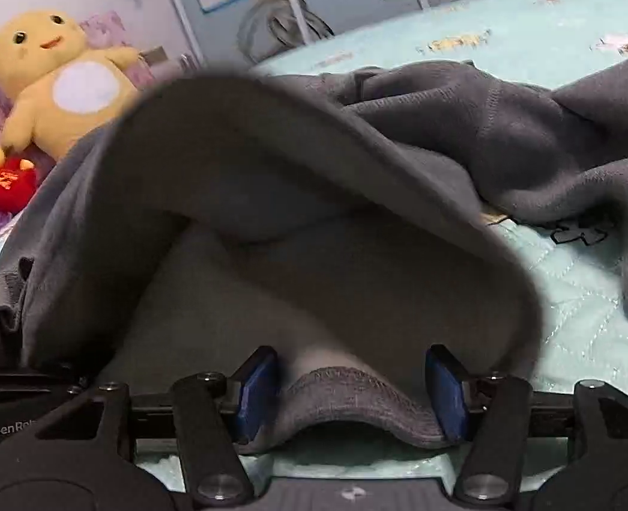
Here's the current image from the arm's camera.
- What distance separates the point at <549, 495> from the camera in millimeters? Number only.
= 51
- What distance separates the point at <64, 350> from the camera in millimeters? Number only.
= 185
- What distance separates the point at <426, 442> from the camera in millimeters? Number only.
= 105
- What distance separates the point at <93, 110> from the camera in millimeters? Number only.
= 1185
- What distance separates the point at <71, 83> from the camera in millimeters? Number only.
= 1158
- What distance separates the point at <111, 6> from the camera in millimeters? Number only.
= 1837
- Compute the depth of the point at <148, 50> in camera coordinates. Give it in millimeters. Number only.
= 2096
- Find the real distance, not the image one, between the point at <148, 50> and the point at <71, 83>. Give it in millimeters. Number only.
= 1100
